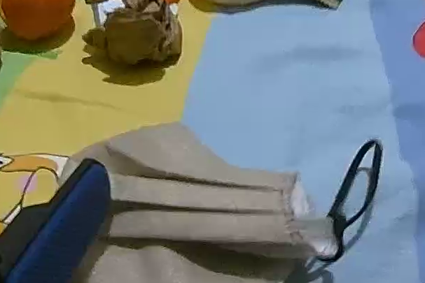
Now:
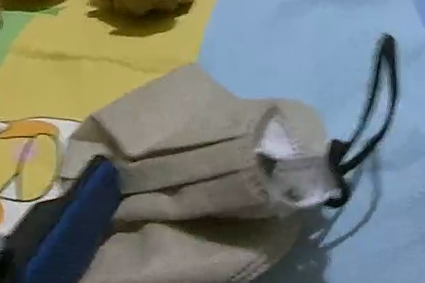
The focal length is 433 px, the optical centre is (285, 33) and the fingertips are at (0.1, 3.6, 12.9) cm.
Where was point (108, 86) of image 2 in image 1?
[100, 128]
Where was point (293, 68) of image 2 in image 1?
[268, 120]
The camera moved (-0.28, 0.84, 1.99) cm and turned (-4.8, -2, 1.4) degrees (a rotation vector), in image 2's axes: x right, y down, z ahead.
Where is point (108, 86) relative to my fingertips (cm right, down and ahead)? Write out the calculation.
Same point in image 1: (100, 128)
Lens distortion: too large to triangulate
Depth by eye ≈ 16.0 cm
Right of the camera ≈ -7.0 cm
Down from the camera ≈ 2.1 cm
Offset = (right, down, depth) − fingertips = (-7.0, 2.1, 16.0) − (0.1, 3.6, 12.9) = (-7.1, -1.5, 3.1) cm
Between the fingers? no
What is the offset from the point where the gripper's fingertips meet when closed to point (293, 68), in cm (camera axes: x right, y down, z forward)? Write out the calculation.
Same point in image 1: (268, 120)
Lens distortion: small
Without the rotation = (268, 120) rotated by (4.8, 2, -1.4) degrees = (285, 83)
Shift in y = 83 − 68 = 15 px
Pixels from centre = 83 − 33 = 50 px
Depth = (focal length × move down − pixels from centre × move ahead) ÷ shift = (433 × 0.84 − 50 × 1.99) ÷ 15 = (363.72 − 99.5) ÷ 15 = 264.22 ÷ 15 = 17.6 cm
Right of the camera = (x − centre x) × depth ÷ focal length = (293 − 285) × 17.6 ÷ 433 = 0.3 cm
Down from the camera = (y − centre y) × depth ÷ focal length = (68 − 33) × 17.6 ÷ 433 = 1.4 cm
Offset = (right, down, depth) − fingertips = (0.3, 1.4, 17.6) − (0.1, 3.6, 12.9) = (0.2, -2.2, 4.7) cm
Between the fingers? no
